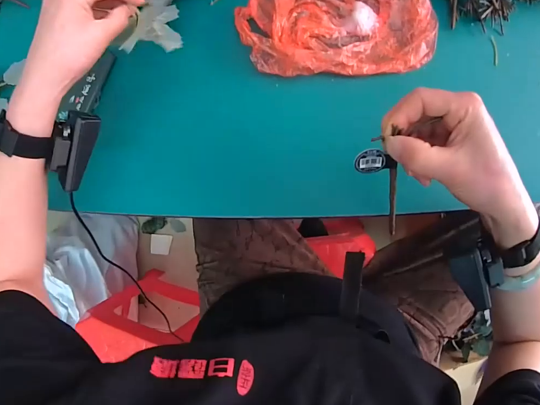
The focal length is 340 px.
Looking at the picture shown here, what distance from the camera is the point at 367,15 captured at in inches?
12.54

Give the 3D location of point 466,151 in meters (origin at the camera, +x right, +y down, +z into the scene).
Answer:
(0.132, -0.028, 0.193)

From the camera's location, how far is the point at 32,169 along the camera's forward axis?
0.750 ft

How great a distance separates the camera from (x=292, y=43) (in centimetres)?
32.5

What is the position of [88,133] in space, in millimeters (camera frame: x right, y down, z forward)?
(-154, -57, 250)

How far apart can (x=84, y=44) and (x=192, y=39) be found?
16.4 cm

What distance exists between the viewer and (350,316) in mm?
382

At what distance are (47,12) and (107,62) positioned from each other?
0.541ft

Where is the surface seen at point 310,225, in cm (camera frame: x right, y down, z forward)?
(11.0, 6.2, 89.2)

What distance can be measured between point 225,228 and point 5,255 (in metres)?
0.363

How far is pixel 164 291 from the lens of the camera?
1062 millimetres

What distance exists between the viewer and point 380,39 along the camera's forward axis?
0.324 metres

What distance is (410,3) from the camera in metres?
0.300

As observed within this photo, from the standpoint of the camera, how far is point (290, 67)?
1.035ft

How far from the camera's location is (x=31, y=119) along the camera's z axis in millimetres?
203
